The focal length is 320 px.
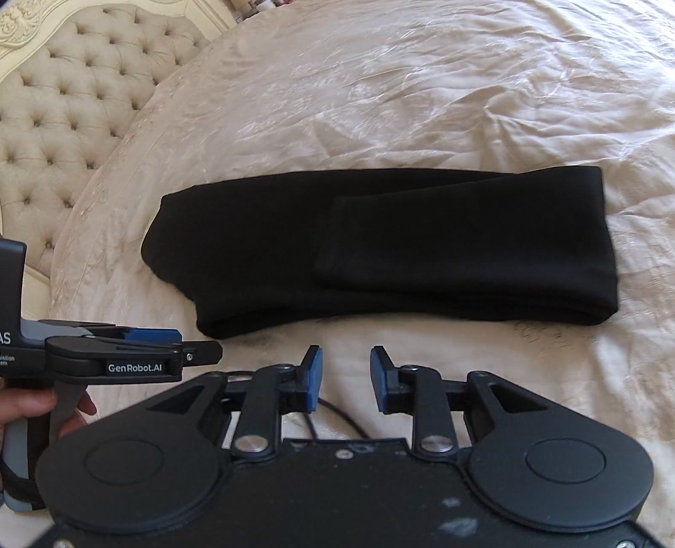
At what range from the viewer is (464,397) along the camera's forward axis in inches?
3.27

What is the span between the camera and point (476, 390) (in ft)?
0.253

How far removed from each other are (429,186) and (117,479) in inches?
10.60

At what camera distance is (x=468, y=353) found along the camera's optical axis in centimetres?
18.3

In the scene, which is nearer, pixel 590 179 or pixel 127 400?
pixel 590 179

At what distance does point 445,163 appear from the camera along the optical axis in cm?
26.4

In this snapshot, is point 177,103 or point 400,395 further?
point 177,103

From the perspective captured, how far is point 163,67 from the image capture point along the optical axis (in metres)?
1.015

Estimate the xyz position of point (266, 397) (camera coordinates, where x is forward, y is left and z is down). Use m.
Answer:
(0.075, 0.018, 0.031)

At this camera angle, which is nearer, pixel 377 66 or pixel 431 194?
pixel 431 194

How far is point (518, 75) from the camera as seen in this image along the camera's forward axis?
256mm

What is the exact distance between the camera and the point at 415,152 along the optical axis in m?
0.286

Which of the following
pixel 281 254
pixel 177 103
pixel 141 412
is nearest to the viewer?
pixel 141 412

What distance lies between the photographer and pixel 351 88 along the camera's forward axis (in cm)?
38.7

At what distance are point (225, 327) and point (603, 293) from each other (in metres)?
0.314

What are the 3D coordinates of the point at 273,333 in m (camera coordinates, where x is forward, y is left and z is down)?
(0.267, 0.055, 0.052)

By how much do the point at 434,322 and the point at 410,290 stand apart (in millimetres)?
28

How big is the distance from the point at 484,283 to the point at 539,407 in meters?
0.140

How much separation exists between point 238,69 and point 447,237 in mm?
894

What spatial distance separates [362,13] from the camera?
58.8 cm

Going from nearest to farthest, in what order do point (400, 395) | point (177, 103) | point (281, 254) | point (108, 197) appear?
1. point (400, 395)
2. point (281, 254)
3. point (108, 197)
4. point (177, 103)

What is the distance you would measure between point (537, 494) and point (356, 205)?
0.863 feet

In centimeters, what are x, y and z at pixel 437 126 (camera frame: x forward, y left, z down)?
(28.4, -10.0, -15.0)
